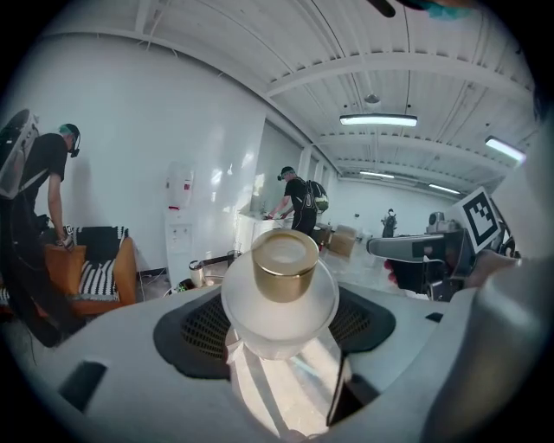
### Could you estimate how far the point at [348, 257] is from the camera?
2.95 m

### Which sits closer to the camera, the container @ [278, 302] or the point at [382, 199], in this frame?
the container @ [278, 302]

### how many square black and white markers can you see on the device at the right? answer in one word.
one

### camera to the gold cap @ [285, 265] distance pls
0.05 m

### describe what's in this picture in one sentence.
a fisheye view from a gripper shows a pale round container with a gold top up close, with people wearing backpacks and headgear working in a white room behind it.

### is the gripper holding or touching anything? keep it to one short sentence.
it seems to be holding a whitish container with a gold top.

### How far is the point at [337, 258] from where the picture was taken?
2.82 m

